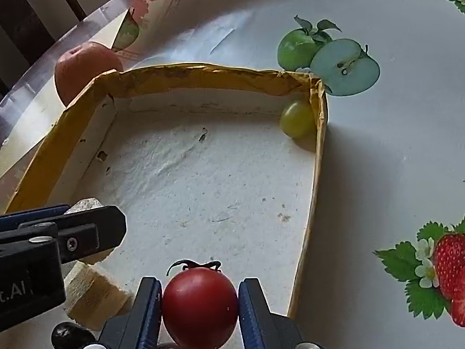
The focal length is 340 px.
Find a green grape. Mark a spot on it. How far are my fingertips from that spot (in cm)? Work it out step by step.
Where the fingertips would meet: at (200, 293), depth: about 12.9 cm
Green grape: at (297, 119), depth: about 21.1 cm
Forward = object depth - fingertip depth = 21.1 - 12.9 = 8.2 cm
Right of the fingertips: about 6.4 cm
Down from the fingertips: about -8.9 cm
Distance = sqrt(forward^2 + right^2 + down^2) = sqrt(8.2^2 + 6.4^2 + (-8.9)^2) = 13.7 cm
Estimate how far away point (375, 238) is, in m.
0.18
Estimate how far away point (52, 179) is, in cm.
24.2
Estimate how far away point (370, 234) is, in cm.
17.8
